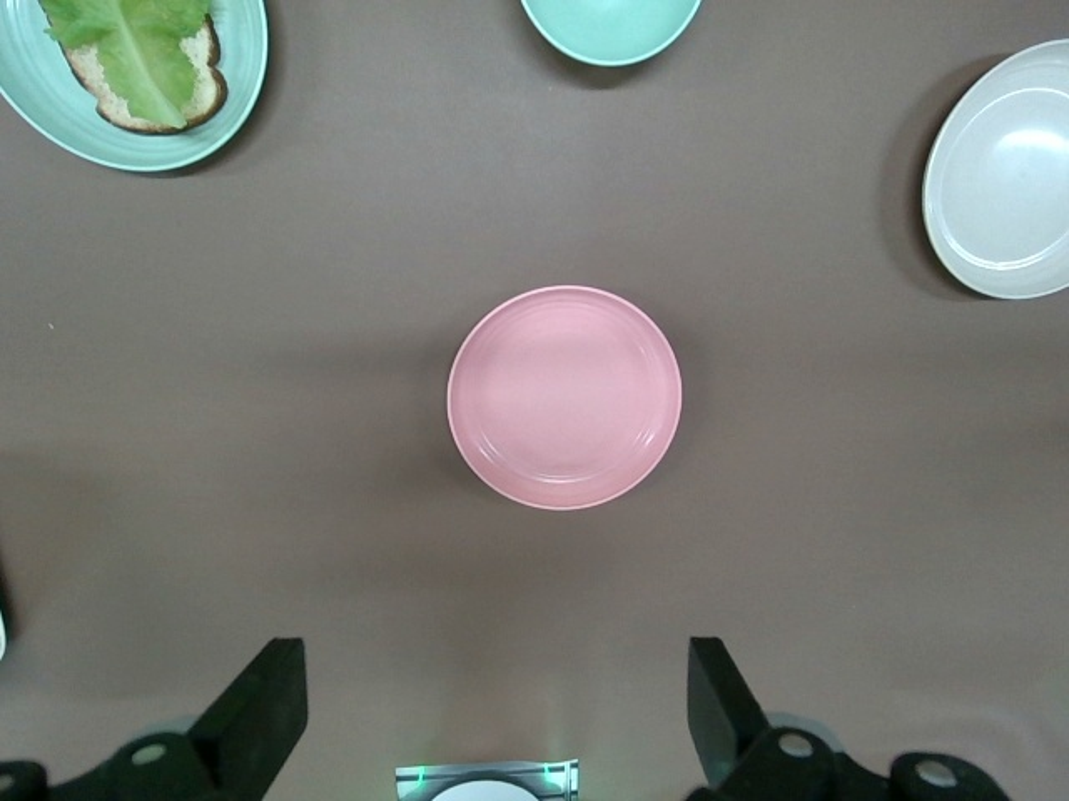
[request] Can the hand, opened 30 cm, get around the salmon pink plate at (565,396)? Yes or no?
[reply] yes
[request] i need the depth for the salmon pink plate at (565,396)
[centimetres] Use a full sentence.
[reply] From the lens, the salmon pink plate at (565,396) is about 56.8 cm away.
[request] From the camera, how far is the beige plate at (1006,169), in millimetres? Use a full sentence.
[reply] From the lens, the beige plate at (1006,169) is about 527 mm away.
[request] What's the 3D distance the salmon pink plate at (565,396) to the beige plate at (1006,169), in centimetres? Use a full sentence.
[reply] The salmon pink plate at (565,396) and the beige plate at (1006,169) sit about 40.8 cm from each other.
